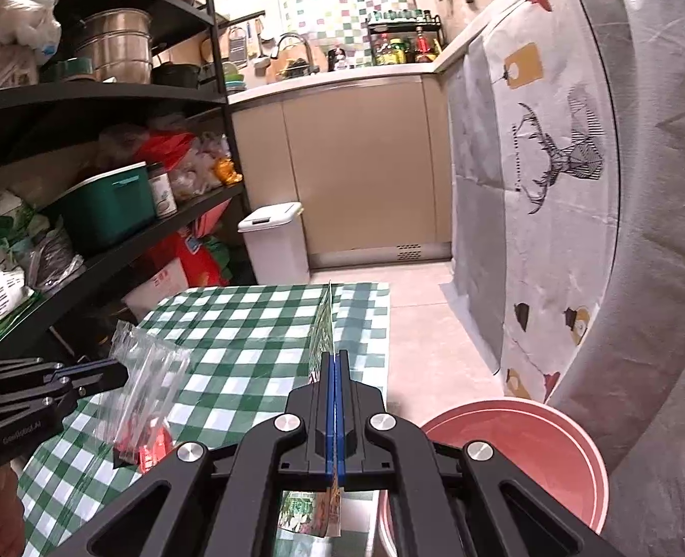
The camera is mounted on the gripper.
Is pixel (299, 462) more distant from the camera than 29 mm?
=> yes
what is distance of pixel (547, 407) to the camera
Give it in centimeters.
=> roughly 29 cm
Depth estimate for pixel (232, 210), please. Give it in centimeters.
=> roughly 122 cm
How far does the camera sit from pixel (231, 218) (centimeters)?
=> roughly 123 cm
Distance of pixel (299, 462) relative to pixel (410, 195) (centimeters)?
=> roughly 122 cm
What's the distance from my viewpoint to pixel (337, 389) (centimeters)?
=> roughly 10 cm
